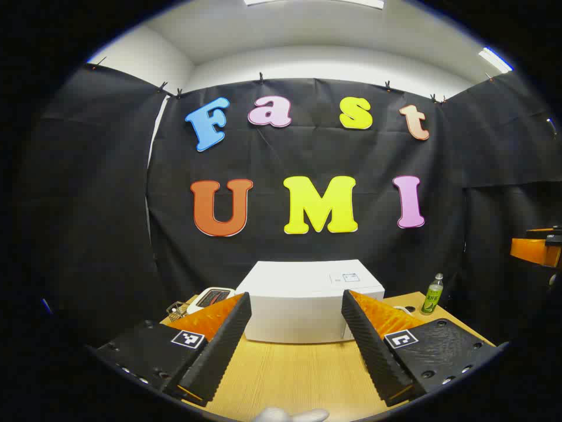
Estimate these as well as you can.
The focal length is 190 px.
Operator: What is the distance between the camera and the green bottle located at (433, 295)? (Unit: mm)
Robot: That's 407 millimetres.
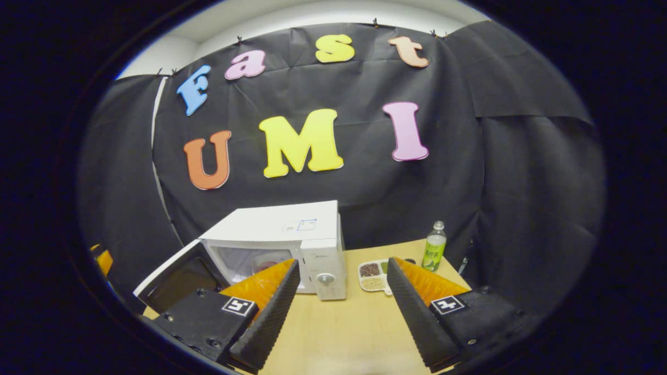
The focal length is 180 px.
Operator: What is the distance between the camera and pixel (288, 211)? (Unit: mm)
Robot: That's 590 millimetres.
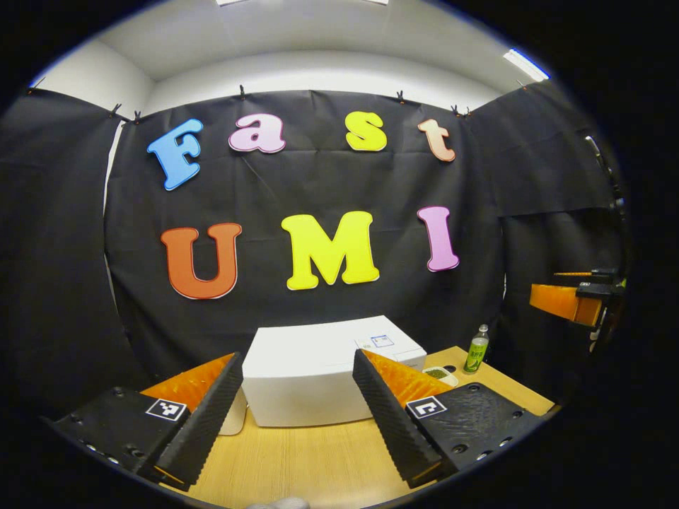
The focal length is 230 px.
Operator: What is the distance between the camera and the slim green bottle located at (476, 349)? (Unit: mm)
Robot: That's 523 millimetres.
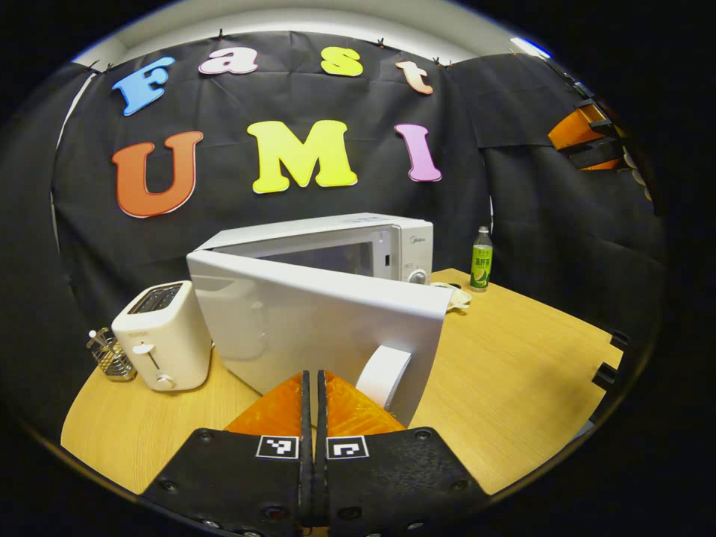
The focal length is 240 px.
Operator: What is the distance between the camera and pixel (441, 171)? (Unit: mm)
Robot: That's 843 millimetres.
